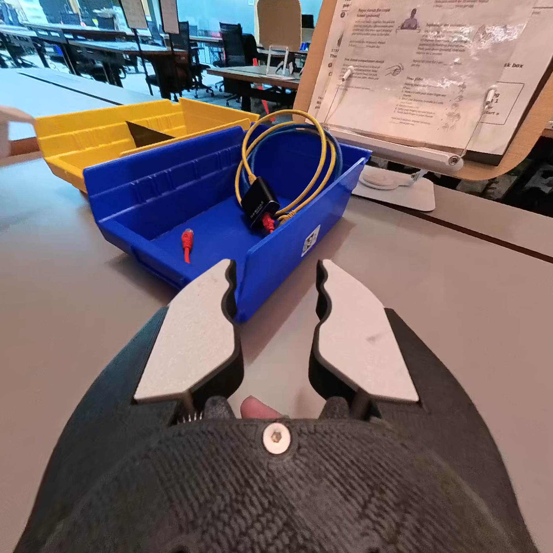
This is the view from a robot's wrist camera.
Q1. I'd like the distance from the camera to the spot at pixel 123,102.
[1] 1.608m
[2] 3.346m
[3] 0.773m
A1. 3

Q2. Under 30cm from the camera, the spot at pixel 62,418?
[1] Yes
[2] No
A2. 1

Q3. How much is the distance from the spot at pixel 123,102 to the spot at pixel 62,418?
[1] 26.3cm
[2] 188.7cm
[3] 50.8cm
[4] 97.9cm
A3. 4

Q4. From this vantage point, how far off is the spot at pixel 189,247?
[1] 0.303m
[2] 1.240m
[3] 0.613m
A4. 1

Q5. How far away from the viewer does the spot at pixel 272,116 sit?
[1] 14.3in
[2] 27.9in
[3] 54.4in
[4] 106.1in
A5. 1

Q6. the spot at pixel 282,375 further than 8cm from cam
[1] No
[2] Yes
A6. 2

